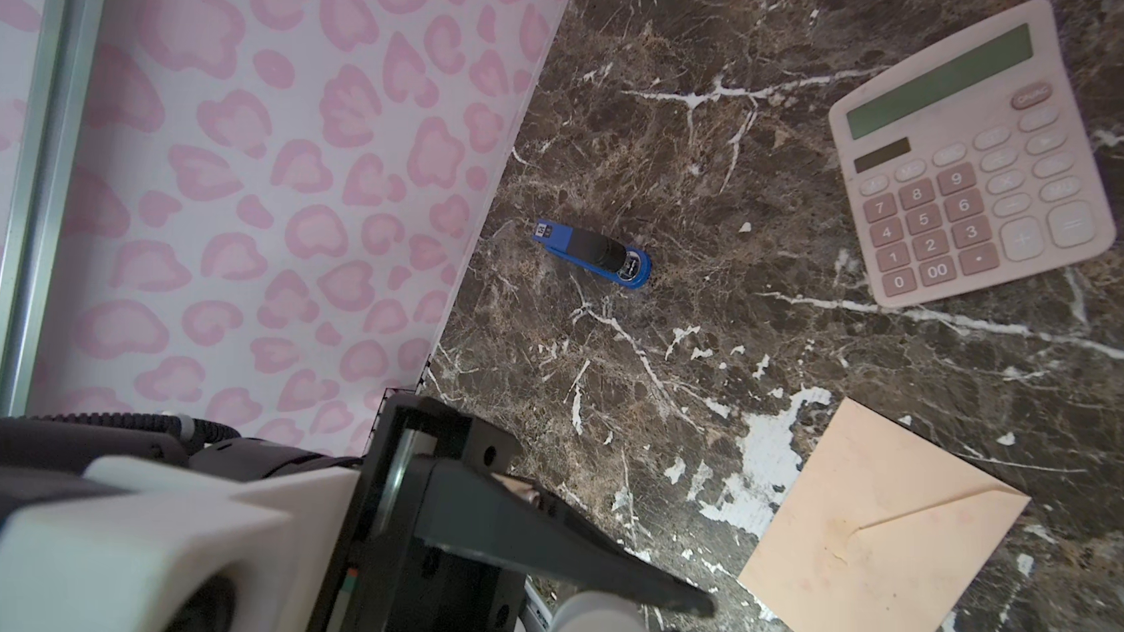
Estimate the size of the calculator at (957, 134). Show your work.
True span ≈ 14.8 cm
Endpoints: (931, 45), (1000, 283)
Span in the image = √((1000 − 931)² + (283 − 45)²) = 248 px
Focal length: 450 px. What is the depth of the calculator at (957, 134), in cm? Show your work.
Depth = focal length × true span / span in the image = 450 × 14.8 / 248 = 26.9 cm
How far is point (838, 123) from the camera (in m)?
0.323
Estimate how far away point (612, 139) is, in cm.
50.5
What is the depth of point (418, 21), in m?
0.550
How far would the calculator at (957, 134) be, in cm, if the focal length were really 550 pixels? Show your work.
Depth = focal length × true span / span in the image = 550 × 14.8 / 248 = 32.8 cm
